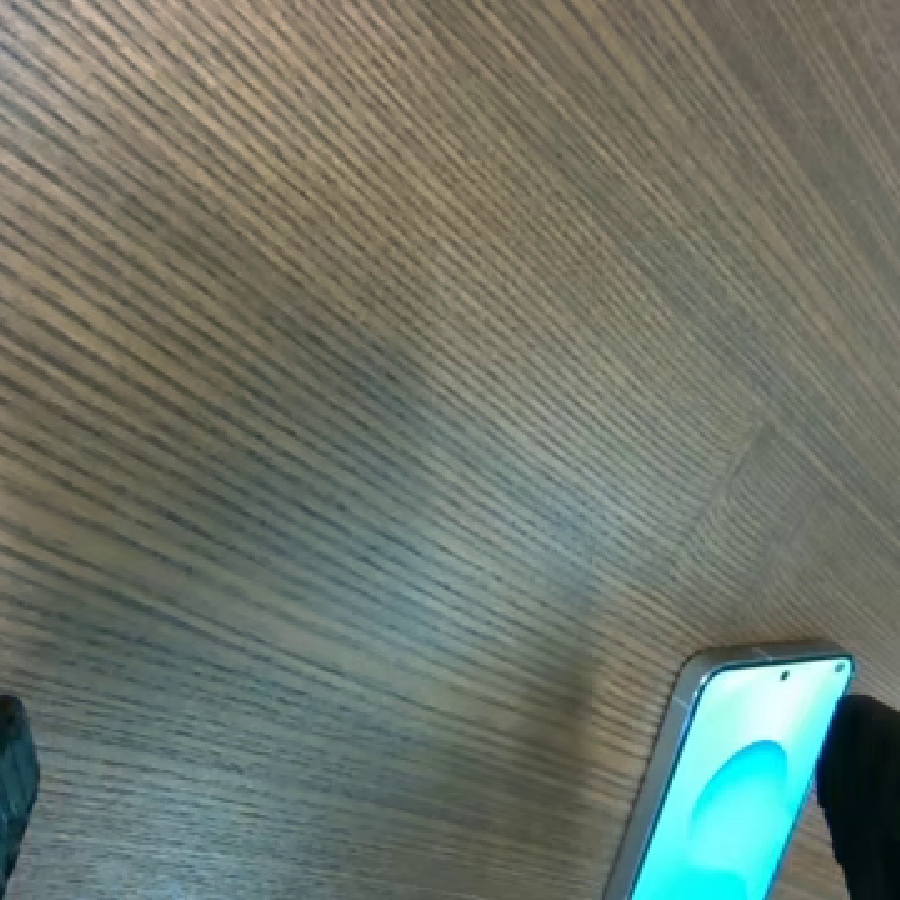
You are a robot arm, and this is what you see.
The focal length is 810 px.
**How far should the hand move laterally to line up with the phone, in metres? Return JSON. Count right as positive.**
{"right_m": 0.081}

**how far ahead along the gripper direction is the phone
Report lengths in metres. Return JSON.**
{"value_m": 0.088}

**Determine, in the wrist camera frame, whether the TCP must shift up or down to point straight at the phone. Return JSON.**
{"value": "down"}

